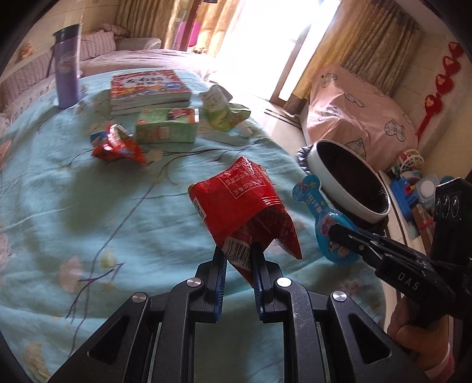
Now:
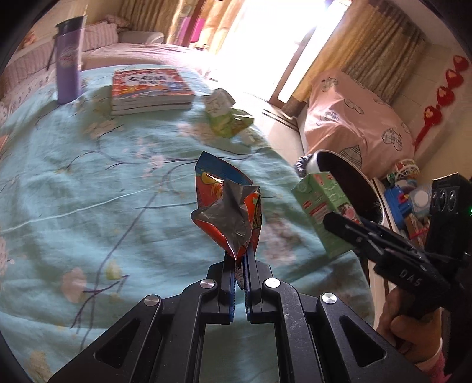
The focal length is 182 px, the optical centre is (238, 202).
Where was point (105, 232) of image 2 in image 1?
[102, 223]
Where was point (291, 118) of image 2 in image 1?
[293, 116]
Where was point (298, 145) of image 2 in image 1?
[301, 142]
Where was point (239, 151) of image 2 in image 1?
[238, 143]
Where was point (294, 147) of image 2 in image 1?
[298, 144]
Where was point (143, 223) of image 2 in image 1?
[140, 213]
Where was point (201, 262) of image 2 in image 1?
[198, 249]
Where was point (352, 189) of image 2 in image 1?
[355, 179]
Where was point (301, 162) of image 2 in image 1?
[301, 152]
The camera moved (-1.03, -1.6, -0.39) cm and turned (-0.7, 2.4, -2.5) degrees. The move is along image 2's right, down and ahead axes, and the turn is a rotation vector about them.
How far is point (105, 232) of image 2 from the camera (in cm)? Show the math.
Match in image 1: (102, 223)
Lens distortion: too large to triangulate
Depth ≈ 13.4 cm
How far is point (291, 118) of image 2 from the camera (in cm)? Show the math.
Match in image 1: (293, 116)
Lens distortion: too large to triangulate
Depth ≈ 189.5 cm
